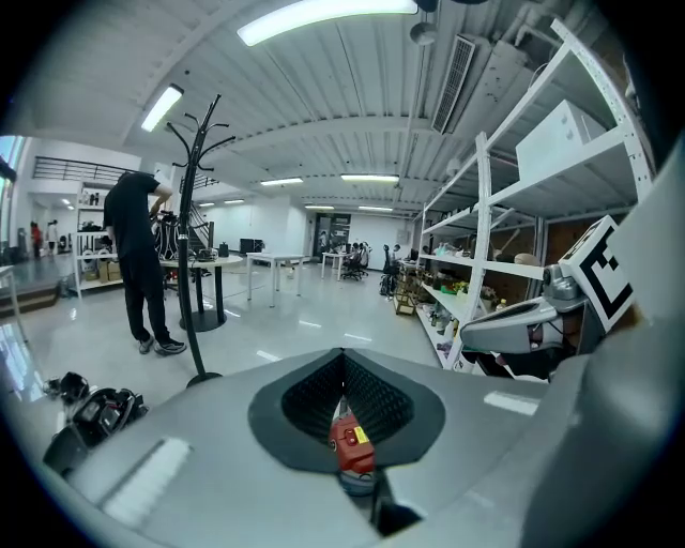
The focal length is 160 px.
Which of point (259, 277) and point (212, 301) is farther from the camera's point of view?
point (259, 277)

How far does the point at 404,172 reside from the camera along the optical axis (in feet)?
10.801

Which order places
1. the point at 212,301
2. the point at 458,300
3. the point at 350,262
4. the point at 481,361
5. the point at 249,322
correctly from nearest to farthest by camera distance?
the point at 481,361 → the point at 458,300 → the point at 249,322 → the point at 212,301 → the point at 350,262

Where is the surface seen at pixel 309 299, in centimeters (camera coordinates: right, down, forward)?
(-56.3, 50.9, 286.1)

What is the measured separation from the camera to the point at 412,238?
529.1 centimetres

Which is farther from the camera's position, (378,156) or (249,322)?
(378,156)

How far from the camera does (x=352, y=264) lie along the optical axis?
5001 millimetres

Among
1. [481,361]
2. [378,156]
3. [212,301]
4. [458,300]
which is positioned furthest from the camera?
[378,156]

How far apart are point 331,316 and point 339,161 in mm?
3221

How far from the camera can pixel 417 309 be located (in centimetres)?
234.6

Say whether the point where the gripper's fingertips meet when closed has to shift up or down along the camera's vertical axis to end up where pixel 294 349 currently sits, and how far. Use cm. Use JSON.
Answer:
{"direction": "down", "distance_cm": 68.7}

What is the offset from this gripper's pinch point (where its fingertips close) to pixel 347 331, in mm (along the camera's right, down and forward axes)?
(67, 669, 1753)

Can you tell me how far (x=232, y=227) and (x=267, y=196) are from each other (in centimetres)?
179.7

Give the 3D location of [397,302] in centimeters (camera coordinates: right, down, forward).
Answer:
(103.7, 57.6, 284.3)

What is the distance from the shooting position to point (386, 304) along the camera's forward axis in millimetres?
2995

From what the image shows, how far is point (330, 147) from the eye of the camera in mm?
2674

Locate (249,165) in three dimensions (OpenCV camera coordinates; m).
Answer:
(-2.251, -2.619, 3.268)

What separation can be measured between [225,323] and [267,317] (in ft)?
1.710

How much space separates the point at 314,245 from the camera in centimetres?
551.8

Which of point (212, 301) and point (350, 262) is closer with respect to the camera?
point (212, 301)

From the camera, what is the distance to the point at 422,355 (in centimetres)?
143.6

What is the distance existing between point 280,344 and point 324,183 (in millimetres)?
4509

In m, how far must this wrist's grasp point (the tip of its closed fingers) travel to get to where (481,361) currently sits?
1.065

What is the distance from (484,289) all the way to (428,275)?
0.882 metres

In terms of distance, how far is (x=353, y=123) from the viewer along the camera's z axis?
5.872 ft

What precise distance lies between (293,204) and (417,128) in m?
4.540

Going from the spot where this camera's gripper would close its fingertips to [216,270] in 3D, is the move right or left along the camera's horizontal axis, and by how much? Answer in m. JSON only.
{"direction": "left", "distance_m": 1.346}
